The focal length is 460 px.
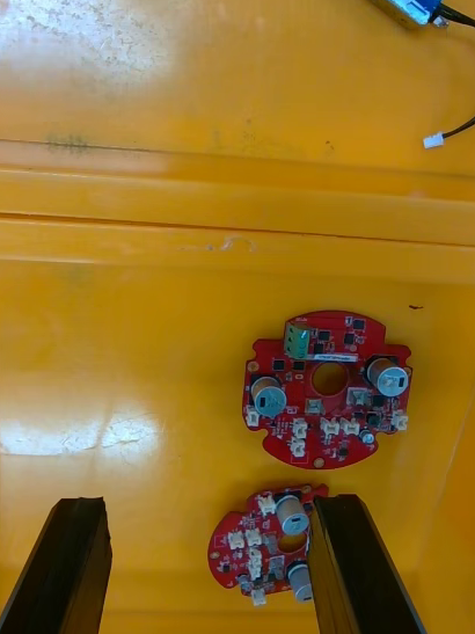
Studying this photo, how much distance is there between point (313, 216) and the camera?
0.509ft

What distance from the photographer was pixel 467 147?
0.703 feet

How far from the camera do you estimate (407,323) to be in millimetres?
248

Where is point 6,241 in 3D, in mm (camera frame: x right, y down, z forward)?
(-79, -26, 150)

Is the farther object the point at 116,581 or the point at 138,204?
the point at 116,581

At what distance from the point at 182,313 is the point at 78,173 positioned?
0.102m

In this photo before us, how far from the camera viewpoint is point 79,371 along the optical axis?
24.2 centimetres

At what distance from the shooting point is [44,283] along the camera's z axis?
8.73 inches

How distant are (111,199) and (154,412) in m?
0.142

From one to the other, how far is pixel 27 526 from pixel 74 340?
13.7 cm

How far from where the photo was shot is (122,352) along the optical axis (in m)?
0.240

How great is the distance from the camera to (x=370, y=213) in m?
0.157

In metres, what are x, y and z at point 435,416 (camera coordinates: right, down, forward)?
(0.115, 0.058, 0.274)

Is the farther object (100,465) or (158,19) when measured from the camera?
(100,465)

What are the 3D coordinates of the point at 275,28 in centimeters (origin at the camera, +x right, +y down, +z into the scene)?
(1.6, -12.2, 18.7)

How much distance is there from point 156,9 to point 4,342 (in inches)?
6.89

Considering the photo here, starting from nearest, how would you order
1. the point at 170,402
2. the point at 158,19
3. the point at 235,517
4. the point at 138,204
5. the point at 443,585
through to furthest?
the point at 138,204, the point at 158,19, the point at 170,402, the point at 235,517, the point at 443,585

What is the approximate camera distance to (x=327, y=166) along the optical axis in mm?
211

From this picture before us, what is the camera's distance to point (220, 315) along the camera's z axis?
23.7 centimetres

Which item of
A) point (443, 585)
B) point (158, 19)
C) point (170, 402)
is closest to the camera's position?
point (158, 19)

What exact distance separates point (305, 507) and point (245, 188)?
0.689 feet

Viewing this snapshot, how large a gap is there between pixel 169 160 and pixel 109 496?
20.2 cm

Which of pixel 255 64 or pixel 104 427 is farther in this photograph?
pixel 104 427
